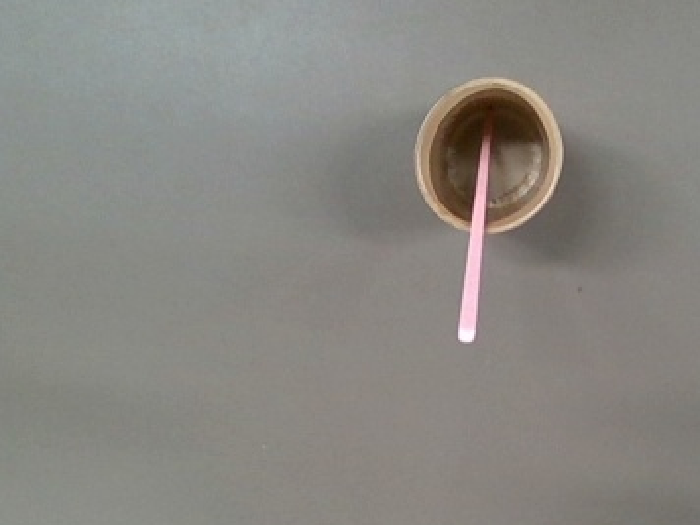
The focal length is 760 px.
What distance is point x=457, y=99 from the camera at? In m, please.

About 0.430 m from the camera.

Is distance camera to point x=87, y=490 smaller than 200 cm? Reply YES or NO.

YES

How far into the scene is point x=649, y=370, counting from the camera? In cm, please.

52.9 cm, roughly.

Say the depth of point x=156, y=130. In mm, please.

588 mm, roughly.

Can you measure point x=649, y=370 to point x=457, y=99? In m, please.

Estimated: 0.252 m.

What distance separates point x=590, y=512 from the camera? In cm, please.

Point x=590, y=512 sits about 54.9 cm away.

